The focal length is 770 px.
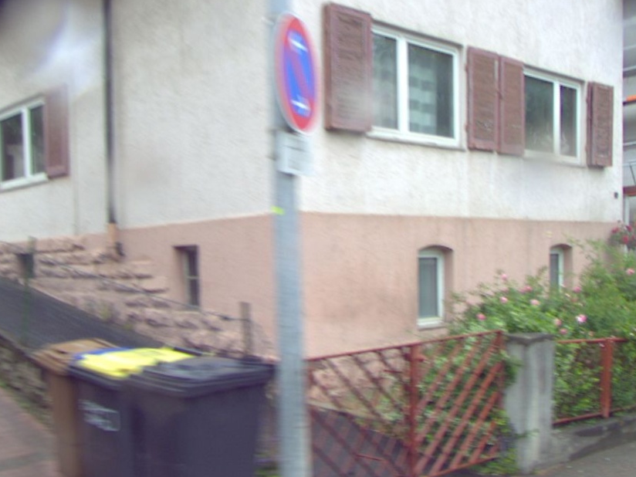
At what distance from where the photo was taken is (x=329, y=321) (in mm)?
8234

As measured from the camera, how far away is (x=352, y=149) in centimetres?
858

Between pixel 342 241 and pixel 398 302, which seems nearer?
pixel 342 241

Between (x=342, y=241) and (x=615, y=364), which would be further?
(x=342, y=241)

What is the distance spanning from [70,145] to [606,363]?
24.5 ft

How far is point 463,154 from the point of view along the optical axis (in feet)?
33.4

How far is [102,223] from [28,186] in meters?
2.22

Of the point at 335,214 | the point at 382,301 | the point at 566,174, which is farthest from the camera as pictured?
the point at 566,174

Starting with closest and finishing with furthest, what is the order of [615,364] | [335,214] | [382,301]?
[615,364]
[335,214]
[382,301]

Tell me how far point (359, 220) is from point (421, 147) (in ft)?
4.80

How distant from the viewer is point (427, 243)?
386 inches

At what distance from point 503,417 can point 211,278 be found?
145 inches

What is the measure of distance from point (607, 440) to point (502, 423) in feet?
4.81

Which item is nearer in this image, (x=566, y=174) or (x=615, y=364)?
(x=615, y=364)

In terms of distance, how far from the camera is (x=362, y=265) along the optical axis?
8648mm

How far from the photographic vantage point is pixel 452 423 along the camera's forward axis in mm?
6353

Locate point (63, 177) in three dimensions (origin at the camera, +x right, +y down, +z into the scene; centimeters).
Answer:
(-371, -87, 1095)

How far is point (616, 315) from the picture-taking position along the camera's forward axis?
8157mm

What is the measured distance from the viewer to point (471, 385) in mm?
6348

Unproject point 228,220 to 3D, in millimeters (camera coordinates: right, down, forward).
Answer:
(-1000, -191, 8461)

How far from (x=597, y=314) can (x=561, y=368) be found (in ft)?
4.03

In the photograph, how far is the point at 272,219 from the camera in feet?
26.3

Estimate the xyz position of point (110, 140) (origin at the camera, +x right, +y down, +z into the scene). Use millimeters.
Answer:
(-2716, -1244, 9930)
